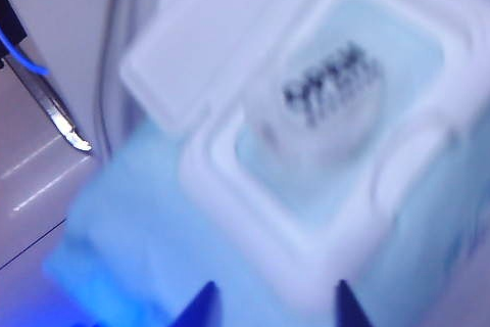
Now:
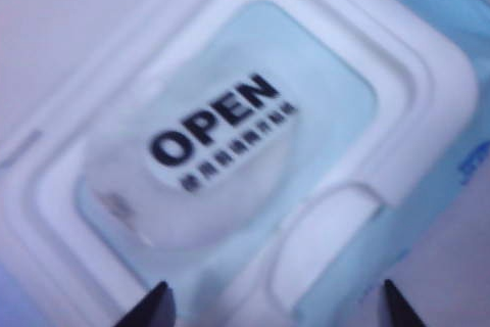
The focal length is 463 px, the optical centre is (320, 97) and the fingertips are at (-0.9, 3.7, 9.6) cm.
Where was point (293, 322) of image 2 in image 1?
[393, 224]
